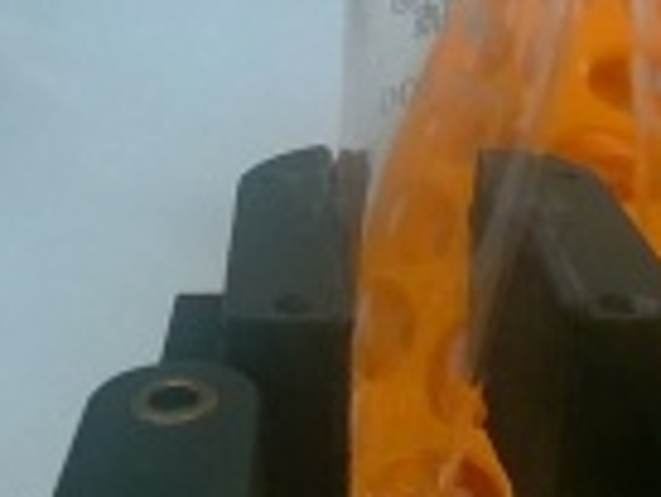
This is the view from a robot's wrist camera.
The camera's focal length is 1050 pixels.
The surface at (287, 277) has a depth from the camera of 0.083 meters.
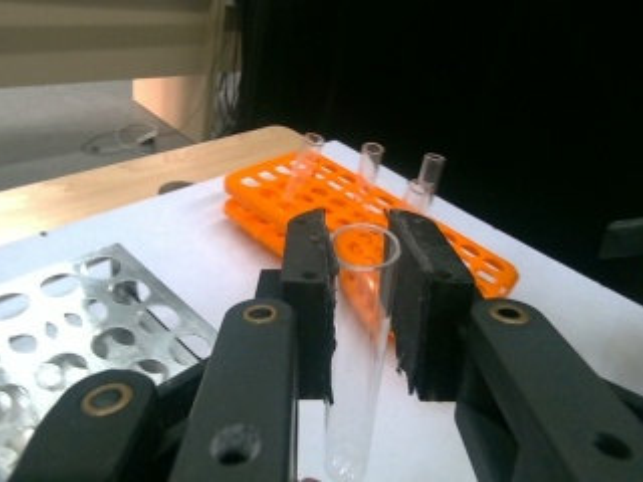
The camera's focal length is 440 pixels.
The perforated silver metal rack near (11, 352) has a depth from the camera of 0.178 meters.
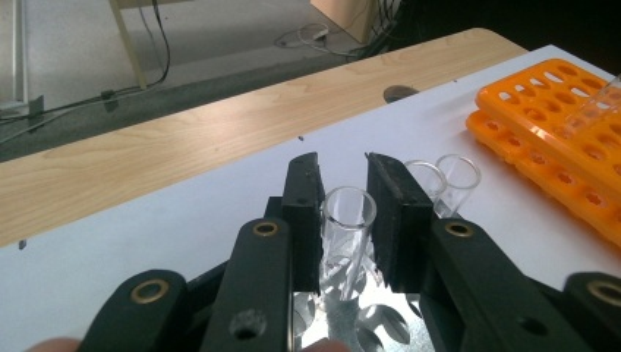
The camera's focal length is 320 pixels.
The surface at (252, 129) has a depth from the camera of 0.302 meters.
